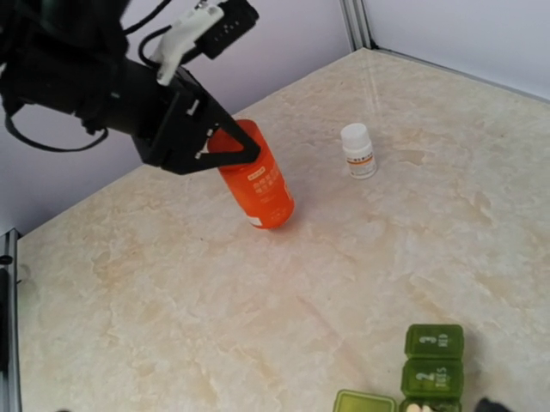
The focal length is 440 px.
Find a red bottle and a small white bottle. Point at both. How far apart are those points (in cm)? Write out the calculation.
Red bottle: at (256, 184), depth ≈ 41.3 cm
Small white bottle: at (356, 141), depth ≈ 46.7 cm
Gap in the image plane ≈ 11.7 cm
Depth gap = 46.7 - 41.3 = 5.4 cm
Straight-line distance = sqrt(gap in the image plane^2 + depth gap^2) = sqrt(11.7^2 + 5.4^2) = 12.9 cm
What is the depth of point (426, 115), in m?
0.559
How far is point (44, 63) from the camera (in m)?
0.267
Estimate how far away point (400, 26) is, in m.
0.730
